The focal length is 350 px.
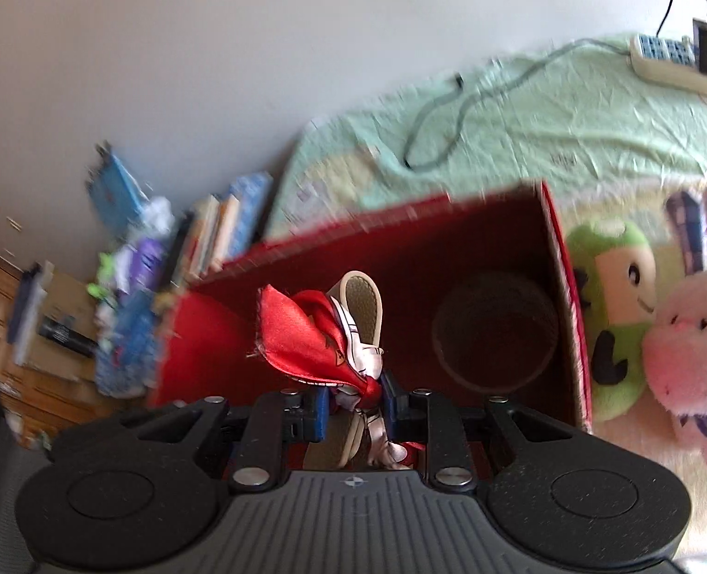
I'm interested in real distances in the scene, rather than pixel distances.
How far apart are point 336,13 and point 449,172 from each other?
30.9cm

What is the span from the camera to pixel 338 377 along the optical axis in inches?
4.37

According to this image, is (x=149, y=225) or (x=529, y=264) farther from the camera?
(x=149, y=225)

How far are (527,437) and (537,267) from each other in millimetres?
162

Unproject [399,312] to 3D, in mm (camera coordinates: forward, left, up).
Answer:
(289, -39, -22)

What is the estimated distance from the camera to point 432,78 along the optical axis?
18.41 inches

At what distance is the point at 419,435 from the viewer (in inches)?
3.56

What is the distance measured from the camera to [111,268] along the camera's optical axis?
31.30 inches

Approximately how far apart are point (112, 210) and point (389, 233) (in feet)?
2.784

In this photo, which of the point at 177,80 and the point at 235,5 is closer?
the point at 235,5

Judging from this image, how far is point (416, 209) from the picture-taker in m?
0.184

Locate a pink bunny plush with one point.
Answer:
(684, 329)

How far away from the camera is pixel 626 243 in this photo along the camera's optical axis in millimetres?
159

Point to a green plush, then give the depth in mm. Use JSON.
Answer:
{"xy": [614, 315], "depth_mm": 153}

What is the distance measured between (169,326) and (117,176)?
2.074 ft

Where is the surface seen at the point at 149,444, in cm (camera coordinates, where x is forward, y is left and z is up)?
(5.8, 4.3, -3.3)

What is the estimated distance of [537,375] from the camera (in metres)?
0.169

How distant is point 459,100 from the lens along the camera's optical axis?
410 millimetres

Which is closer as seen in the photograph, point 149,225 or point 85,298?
point 149,225

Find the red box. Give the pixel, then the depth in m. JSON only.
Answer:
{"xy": [448, 232], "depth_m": 0.192}
